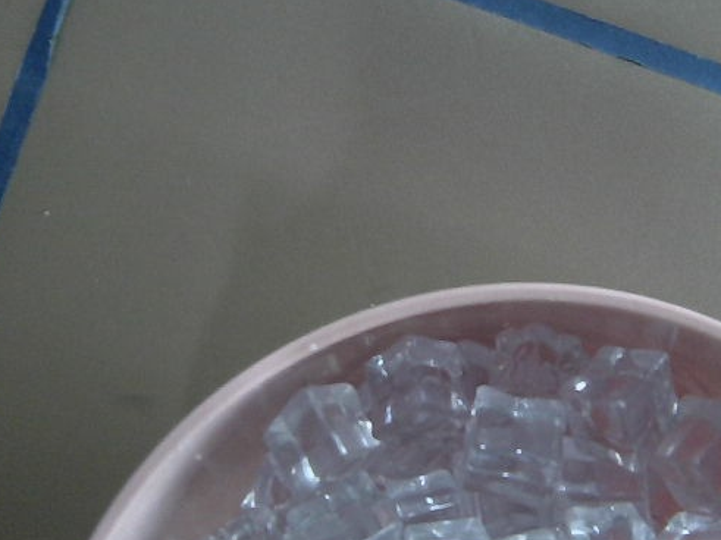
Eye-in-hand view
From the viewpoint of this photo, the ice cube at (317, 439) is 18.5 cm away.
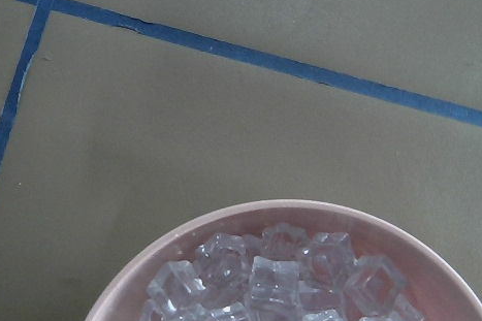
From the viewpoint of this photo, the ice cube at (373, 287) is 24.9 cm away.
